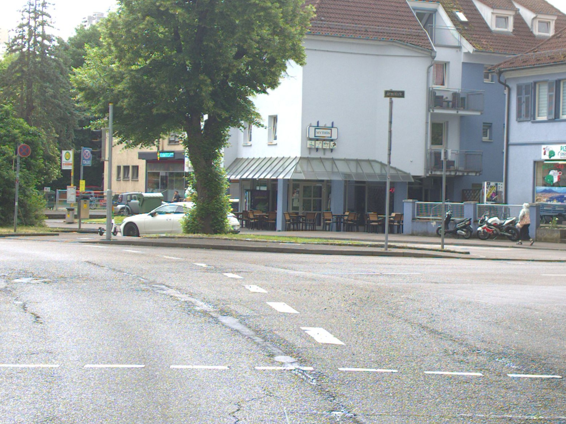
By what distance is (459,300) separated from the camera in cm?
1831

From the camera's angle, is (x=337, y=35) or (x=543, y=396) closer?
(x=543, y=396)

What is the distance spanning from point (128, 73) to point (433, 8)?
27211 mm

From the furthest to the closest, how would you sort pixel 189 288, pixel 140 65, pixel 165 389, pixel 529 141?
1. pixel 529 141
2. pixel 140 65
3. pixel 189 288
4. pixel 165 389

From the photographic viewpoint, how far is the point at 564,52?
172ft

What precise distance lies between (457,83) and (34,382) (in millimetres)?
52255

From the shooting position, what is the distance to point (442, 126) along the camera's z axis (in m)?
59.7

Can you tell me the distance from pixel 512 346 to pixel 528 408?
12.4ft

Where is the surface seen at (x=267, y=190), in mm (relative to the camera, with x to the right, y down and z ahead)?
(-773, -1084, 63152)

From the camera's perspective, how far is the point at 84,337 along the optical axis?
1248 centimetres

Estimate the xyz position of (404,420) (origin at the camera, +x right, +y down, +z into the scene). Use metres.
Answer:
(0.81, 1.39, 8.39)

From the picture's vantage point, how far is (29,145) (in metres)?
44.5

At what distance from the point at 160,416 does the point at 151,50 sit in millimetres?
31209

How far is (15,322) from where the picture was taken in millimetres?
13825

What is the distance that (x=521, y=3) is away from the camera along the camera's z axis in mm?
64491

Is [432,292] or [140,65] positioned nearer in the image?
[432,292]

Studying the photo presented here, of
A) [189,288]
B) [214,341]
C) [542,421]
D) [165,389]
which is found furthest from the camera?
[189,288]

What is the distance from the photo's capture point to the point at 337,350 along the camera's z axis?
39.1 ft

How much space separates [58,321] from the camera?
13978 mm

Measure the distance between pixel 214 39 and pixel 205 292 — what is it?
66.0ft

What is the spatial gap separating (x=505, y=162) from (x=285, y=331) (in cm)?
4935

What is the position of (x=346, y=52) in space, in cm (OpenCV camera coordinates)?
(290, -722, 5697)

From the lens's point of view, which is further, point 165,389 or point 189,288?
point 189,288
